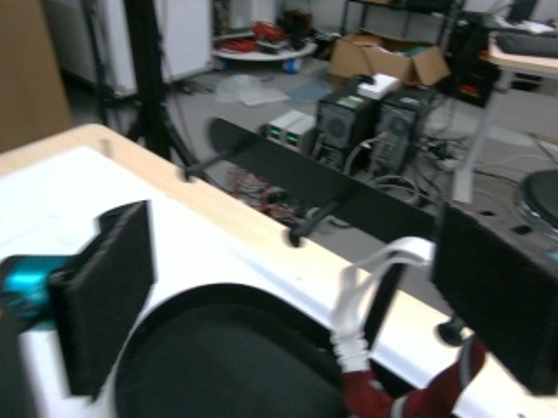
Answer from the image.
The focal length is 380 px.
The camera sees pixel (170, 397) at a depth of 0.271 m.
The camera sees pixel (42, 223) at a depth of 0.406 m.
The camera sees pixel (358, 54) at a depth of 2.467 m.
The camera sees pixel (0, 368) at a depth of 0.048 m.
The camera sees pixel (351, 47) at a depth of 2.476 m.
